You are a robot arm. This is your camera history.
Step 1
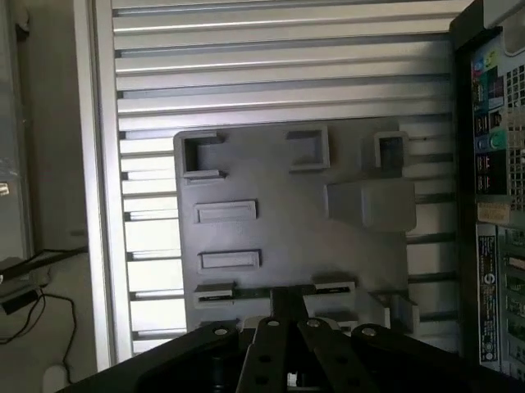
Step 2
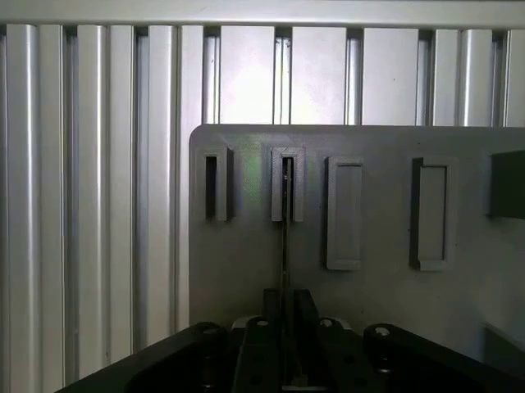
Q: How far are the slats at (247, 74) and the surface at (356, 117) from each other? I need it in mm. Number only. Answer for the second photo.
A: 65
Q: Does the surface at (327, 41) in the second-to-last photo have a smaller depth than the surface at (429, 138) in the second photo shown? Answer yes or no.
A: no
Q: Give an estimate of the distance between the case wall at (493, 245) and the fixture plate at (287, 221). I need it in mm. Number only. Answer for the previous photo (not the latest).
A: 193
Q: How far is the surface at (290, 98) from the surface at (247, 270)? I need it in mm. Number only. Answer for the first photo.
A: 172
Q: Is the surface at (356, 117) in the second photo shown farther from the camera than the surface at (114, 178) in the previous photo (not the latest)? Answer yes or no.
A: no
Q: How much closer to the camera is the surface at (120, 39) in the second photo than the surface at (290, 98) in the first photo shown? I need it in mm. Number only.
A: 136
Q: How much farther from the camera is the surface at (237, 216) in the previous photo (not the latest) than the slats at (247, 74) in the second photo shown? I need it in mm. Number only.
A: 123
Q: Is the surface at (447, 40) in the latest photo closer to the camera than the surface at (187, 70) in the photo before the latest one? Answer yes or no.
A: yes
